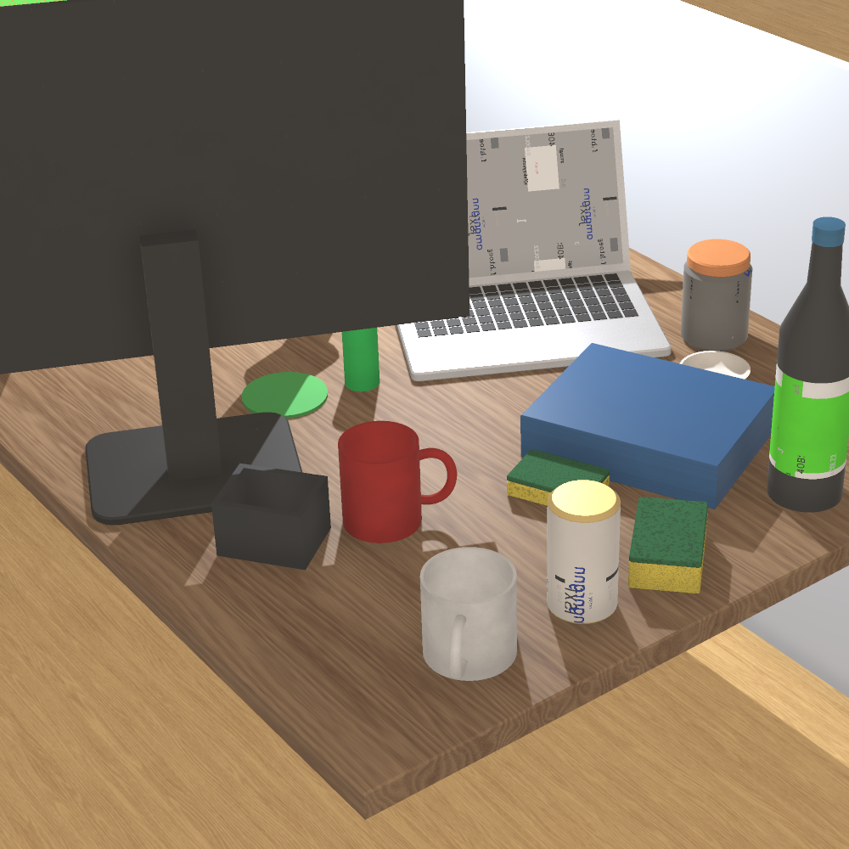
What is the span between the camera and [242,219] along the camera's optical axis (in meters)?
1.84

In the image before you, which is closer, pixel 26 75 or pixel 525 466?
pixel 26 75

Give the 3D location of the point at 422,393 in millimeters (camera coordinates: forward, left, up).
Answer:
(2104, 2, 35)

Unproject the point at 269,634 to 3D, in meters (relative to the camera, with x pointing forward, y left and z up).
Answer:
(1.739, 0.144, -0.195)

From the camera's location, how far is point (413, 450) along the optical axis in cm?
182.9

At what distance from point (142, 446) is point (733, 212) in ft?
3.02

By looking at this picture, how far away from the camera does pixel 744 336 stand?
2166 mm

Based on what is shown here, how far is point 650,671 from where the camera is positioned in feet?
8.88

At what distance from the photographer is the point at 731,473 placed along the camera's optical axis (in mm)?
1911

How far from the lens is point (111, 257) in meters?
1.83

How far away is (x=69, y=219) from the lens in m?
1.80

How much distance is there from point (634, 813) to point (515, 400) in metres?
0.68

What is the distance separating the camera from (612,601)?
5.695 ft

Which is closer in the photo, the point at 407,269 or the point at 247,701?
the point at 247,701

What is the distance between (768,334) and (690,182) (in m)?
0.42

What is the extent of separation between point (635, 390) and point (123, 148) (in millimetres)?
597
